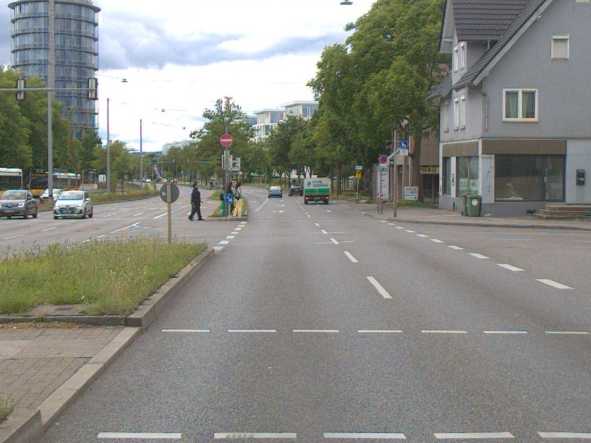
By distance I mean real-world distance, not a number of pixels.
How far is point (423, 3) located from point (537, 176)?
17301 mm

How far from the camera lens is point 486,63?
42931mm

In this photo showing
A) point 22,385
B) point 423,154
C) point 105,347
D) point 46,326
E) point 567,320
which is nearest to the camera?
point 22,385

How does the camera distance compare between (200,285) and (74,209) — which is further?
(74,209)

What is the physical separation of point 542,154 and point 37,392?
39.8 metres

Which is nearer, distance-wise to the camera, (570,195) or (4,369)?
(4,369)

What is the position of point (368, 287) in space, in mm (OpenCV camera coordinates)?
(1126, 969, 14124)

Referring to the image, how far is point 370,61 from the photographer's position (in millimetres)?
60117

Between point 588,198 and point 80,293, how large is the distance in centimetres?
3688

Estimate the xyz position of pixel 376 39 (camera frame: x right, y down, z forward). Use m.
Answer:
(5.39, -11.52, 60.48)

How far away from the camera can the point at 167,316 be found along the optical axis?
431 inches

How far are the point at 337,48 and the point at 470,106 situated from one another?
16809 mm

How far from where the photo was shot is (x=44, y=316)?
32.2 feet

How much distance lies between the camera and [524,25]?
140 ft

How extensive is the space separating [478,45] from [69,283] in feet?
126

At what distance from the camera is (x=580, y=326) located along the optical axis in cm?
1048

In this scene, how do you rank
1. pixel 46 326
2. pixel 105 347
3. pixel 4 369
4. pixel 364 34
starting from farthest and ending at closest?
pixel 364 34, pixel 46 326, pixel 105 347, pixel 4 369

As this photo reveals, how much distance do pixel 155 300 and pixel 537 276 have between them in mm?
7966

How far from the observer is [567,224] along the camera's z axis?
3640 centimetres

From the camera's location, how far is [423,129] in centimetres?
6074

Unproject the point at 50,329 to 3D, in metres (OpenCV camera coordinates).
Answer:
(-2.55, 1.06, 9.63)

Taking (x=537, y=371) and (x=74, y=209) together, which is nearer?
(x=537, y=371)

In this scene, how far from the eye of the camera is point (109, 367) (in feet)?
25.3
